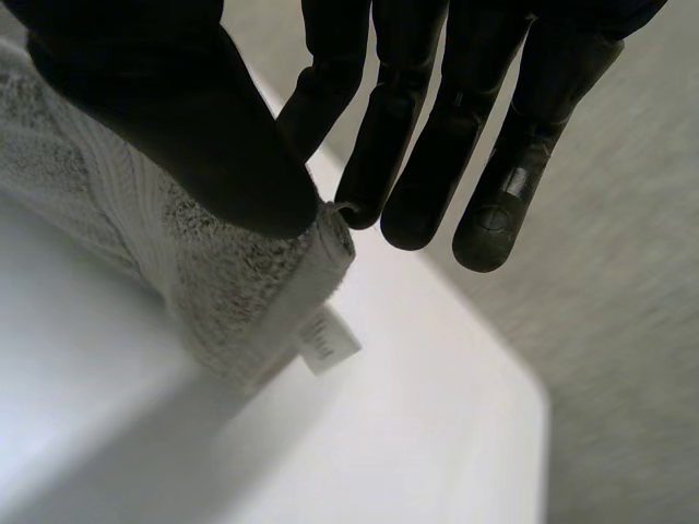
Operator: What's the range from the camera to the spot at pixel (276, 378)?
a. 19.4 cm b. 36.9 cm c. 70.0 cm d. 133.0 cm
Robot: b
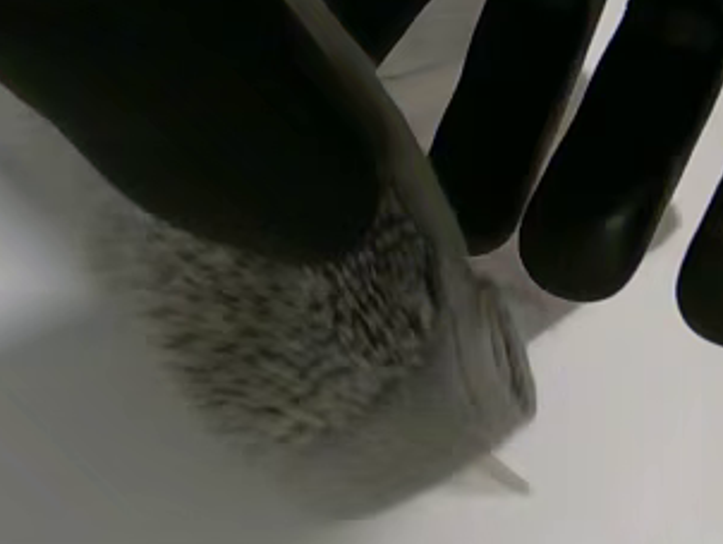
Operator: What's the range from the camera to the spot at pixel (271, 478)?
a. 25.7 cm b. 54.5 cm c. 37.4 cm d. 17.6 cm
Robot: a
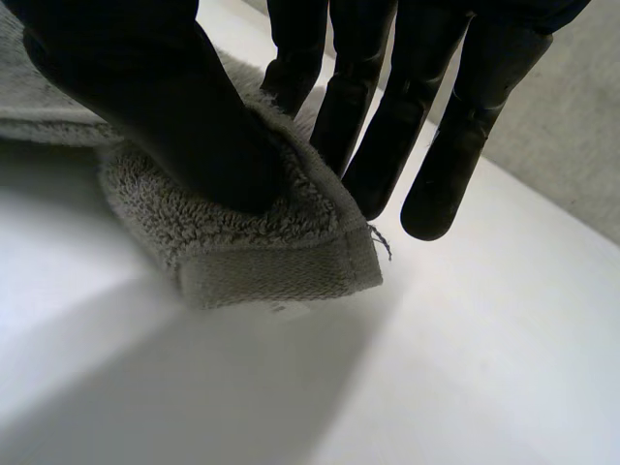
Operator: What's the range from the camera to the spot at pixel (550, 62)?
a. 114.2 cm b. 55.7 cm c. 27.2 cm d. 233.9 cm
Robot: b
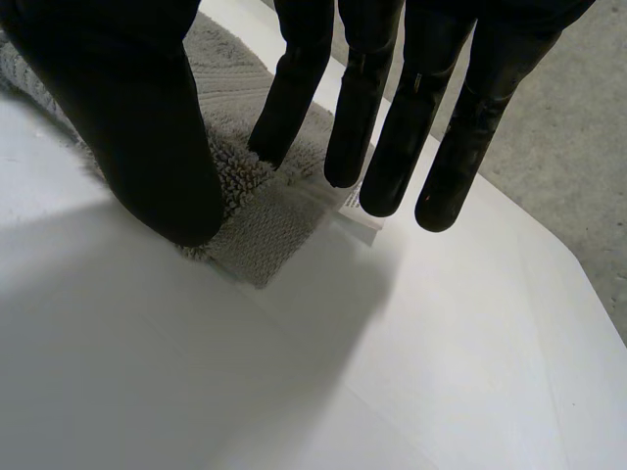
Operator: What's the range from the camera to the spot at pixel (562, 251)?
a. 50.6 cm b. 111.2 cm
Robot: a
